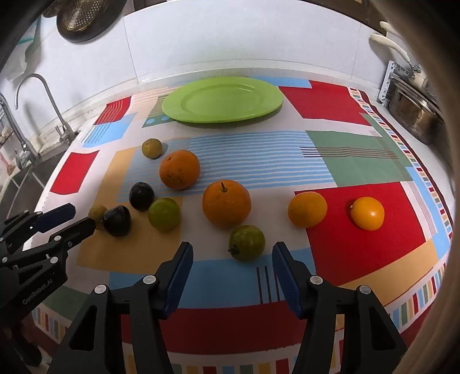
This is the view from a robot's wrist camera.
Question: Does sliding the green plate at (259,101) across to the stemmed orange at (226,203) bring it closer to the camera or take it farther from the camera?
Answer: Closer.

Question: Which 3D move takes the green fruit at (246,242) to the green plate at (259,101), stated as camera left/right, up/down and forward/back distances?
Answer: Right 0.037m, then up 0.202m, then forward 0.158m.

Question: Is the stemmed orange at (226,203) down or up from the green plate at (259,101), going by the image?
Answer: Down.

